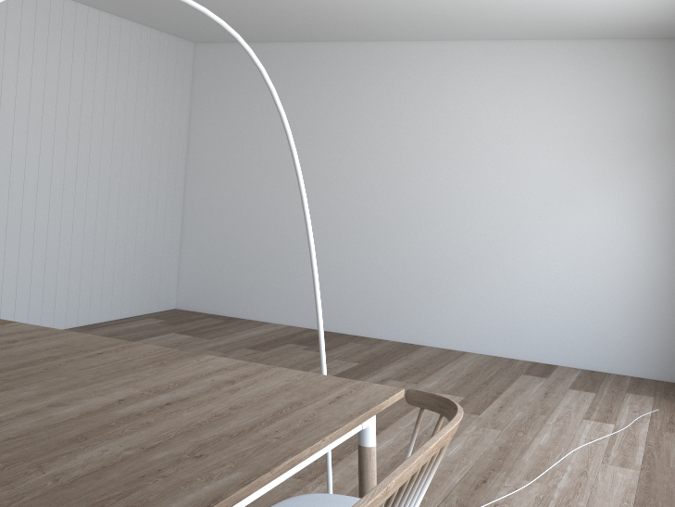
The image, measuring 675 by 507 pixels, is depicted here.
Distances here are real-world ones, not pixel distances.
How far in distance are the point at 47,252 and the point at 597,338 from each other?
475 cm

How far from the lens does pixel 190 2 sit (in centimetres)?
263

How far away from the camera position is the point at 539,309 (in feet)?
23.9

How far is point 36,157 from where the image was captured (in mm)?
6677

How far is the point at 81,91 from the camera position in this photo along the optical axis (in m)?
7.07

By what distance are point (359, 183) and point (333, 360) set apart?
192cm

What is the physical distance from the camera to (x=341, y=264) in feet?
26.3

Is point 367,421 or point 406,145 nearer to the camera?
point 367,421

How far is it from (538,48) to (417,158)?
147 cm

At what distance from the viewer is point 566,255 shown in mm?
7173

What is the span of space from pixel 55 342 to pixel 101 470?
1.39 metres

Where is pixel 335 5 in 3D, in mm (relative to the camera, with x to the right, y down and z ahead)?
(-19, -1959, 6341)

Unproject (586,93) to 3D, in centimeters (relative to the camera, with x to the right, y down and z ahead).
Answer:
(216, -139, 704)

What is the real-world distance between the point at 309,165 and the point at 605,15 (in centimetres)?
319

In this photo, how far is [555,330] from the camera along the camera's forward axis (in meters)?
7.24

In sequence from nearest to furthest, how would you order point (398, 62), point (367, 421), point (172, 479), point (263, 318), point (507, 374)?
1. point (172, 479)
2. point (367, 421)
3. point (507, 374)
4. point (398, 62)
5. point (263, 318)

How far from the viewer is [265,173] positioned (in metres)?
8.30

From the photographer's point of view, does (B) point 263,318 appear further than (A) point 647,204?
Yes

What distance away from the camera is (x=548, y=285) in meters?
7.25

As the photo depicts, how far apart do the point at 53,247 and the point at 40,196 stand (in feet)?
1.56

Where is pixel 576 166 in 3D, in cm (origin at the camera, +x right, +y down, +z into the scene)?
(207, -76, 710)

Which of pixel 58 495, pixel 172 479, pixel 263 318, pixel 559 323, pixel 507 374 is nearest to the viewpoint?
pixel 58 495

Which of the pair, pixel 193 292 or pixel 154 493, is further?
pixel 193 292
